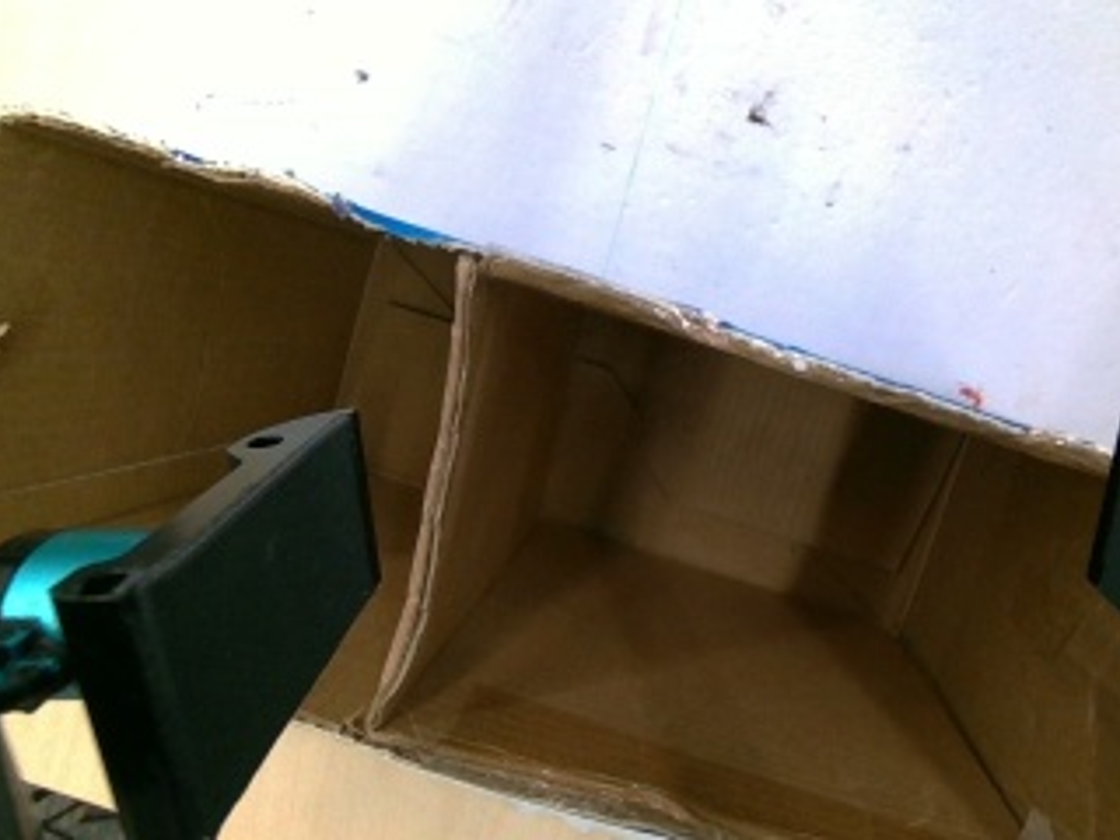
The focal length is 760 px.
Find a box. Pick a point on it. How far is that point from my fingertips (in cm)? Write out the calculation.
Where the fingertips would meet: at (730, 470), depth ≈ 11.4 cm
Box: at (740, 621), depth ≈ 26.2 cm
Ahead = object depth - fingertip depth = 26.2 - 11.4 = 14.8 cm
Right of the fingertips ≈ 1.6 cm
Down from the fingertips ≈ 6.2 cm
Total distance = sqrt(ahead^2 + right^2 + down^2) = sqrt(14.8^2 + 1.6^2 + 6.2^2) = 16.1 cm
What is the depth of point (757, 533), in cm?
30.4
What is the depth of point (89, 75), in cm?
31.4
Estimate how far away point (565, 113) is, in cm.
29.2
